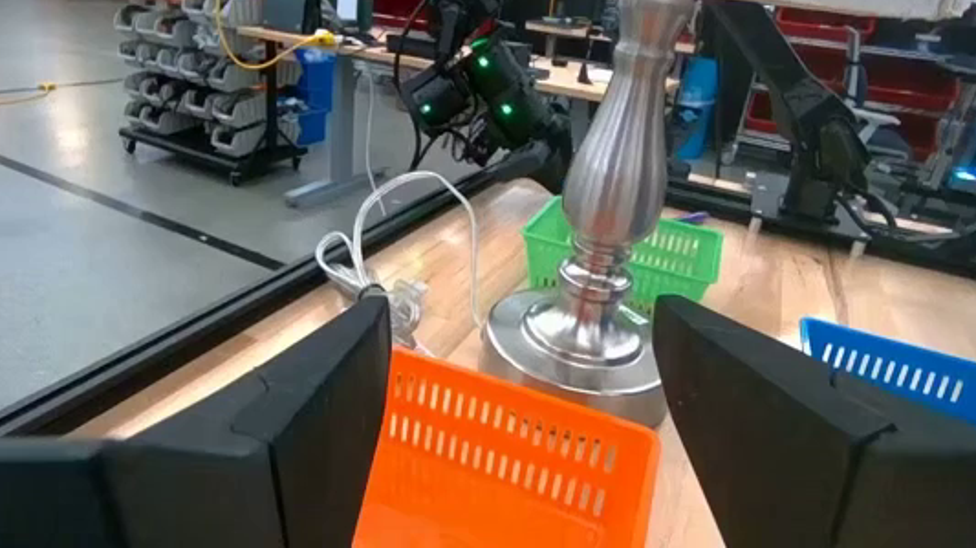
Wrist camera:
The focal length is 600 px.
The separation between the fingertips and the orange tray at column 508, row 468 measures 214 mm.
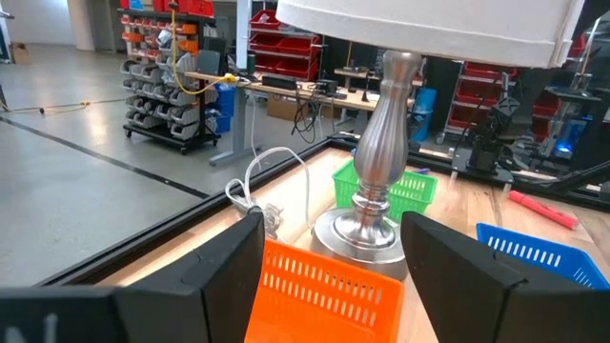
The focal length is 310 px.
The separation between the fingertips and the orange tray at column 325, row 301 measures 214 mm.
